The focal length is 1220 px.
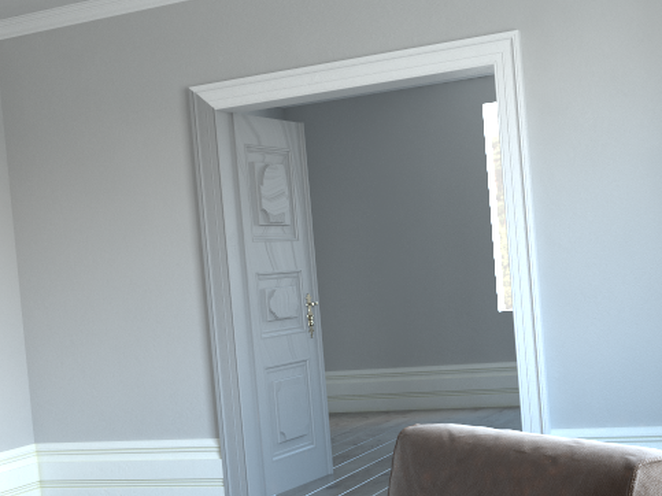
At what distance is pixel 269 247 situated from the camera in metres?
6.71

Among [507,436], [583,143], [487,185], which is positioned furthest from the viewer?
[487,185]

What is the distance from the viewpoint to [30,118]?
22.2 ft

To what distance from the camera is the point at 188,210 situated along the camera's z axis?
21.0 feet

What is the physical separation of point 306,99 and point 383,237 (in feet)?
13.4

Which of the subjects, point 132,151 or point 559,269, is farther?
point 132,151

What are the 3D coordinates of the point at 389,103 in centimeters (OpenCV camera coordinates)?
(48, -119, 1026)

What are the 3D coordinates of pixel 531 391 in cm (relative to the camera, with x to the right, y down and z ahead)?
(93, 67, 573)

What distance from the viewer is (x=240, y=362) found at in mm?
6325

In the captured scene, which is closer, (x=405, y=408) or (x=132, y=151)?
(x=132, y=151)

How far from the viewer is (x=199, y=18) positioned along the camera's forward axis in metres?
6.38

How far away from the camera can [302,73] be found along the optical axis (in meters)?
6.12

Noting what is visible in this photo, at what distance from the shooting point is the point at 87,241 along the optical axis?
21.8 feet

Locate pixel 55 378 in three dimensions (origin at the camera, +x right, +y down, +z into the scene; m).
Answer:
(-1.55, 0.74, 6.74)

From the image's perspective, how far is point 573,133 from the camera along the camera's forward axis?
5.68m

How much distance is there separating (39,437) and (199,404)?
1.07 metres

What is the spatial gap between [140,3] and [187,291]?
5.04ft

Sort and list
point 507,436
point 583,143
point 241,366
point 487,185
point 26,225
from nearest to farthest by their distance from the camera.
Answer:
point 507,436 < point 583,143 < point 241,366 < point 26,225 < point 487,185

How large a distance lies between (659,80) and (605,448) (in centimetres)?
365

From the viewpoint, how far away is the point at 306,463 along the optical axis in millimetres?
6862

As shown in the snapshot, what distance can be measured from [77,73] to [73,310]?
4.27 ft

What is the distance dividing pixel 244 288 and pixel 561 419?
1.80 metres

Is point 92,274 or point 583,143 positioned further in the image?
point 92,274
